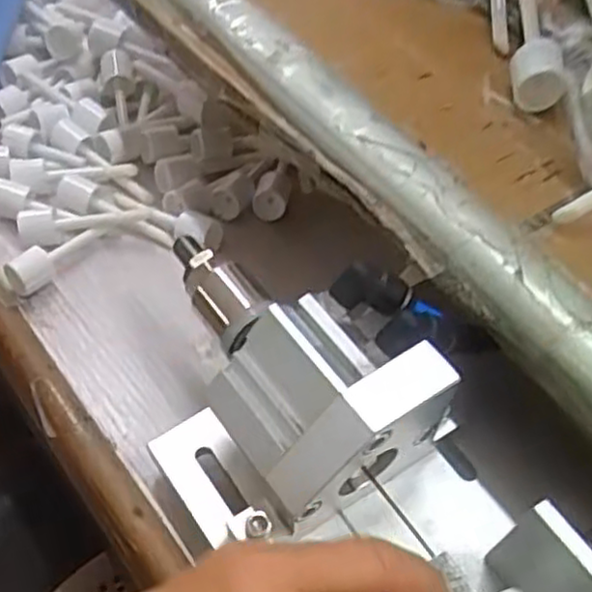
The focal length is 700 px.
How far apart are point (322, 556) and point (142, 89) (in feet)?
1.266

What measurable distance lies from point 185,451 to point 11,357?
11.3cm

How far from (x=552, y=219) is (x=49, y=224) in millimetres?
261

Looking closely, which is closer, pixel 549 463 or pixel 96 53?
pixel 549 463

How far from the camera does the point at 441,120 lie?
34.6cm

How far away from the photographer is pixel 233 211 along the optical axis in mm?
445

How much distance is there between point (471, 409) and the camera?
0.321m

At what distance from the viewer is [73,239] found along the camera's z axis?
406 millimetres

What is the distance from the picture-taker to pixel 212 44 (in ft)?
1.230

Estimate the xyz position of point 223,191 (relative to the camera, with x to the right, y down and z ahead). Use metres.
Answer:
(-0.045, -0.057, 0.438)

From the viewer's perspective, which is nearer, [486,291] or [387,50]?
[486,291]

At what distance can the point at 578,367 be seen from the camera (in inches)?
9.96

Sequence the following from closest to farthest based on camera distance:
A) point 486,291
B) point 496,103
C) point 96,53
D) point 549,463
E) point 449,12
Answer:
point 486,291, point 549,463, point 496,103, point 449,12, point 96,53

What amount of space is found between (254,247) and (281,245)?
0.017 m

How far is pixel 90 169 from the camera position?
1.470ft

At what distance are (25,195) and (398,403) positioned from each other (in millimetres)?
271

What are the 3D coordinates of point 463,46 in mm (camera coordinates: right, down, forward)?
(75, -111, 384)

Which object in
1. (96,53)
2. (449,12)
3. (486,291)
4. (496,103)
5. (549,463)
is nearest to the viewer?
(486,291)

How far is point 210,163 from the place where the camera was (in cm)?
47.1

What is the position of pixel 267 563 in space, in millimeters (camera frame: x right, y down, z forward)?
(-8, 76, 190)

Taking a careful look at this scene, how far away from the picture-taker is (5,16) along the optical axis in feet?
1.587

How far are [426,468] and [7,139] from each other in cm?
32.4

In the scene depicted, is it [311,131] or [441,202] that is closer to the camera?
[441,202]
